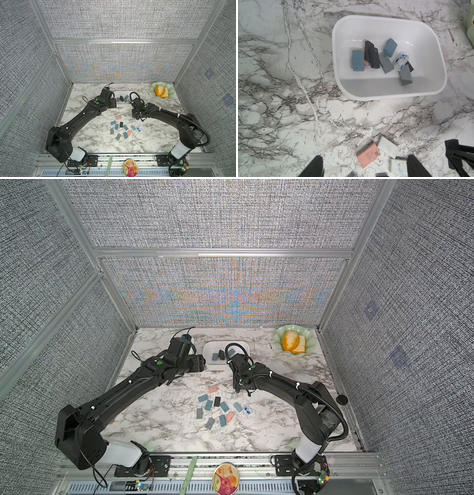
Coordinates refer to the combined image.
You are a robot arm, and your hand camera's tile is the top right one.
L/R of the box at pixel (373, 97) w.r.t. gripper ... Right
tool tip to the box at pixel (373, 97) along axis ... 13.6 cm
